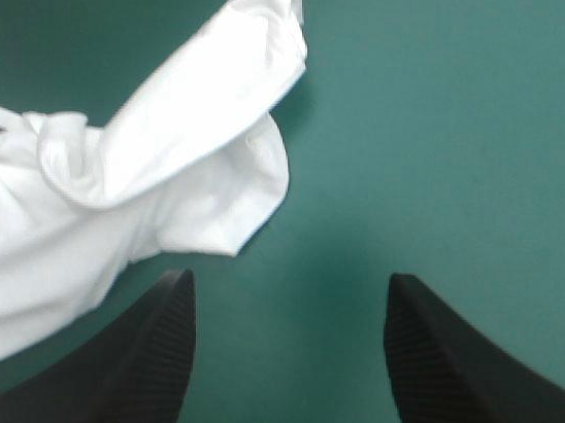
Looking at this photo, what's the depth of the point at (531,329)?
1: 0.593 m
2: 0.290 m
2
Find the distance between the point at (290,303) and the camera.
1: 0.073 m
2: 0.303 m
3: 0.117 m
4: 0.189 m
2
Estimate depth: the point at (215,219).
1: 0.307 m
2: 0.128 m
3: 0.198 m
4: 0.082 m
1
